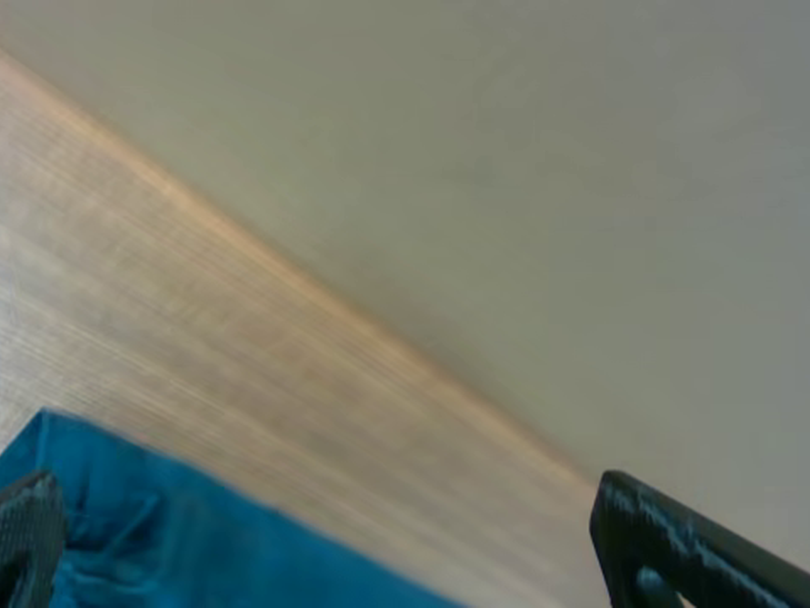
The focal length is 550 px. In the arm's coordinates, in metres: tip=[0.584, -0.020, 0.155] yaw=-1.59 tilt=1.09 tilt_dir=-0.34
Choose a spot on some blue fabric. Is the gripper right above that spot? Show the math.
Blue fabric: pixel (176, 542)
Going straight down, the gripper lands at: (113, 572)
Error right in the image ≈ 0.023 m
Error up in the image ≈ 0.012 m
Image right, in the arm's axes = (cos(yaw), sin(yaw)) = (cos(-1.59), sin(-1.59)) = (-0.019, -1.000)
Image up, in the arm's axes = (-sin(yaw), cos(yaw)) = (1.000, -0.019)
Move = error right · image right + error up · image up = 0.023 · (-0.019, -1.000) + 0.012 · (1.000, -0.019) = (0.012, -0.023) m
Target = tip + move = (0.584, -0.020) + (0.012, -0.023) = (0.596, -0.043) m
Length of the move = √(0.012² + (-0.023)²) = 0.026 m
Lined up (within 0.02 m)? 0.026 ≥ 0.02, so no
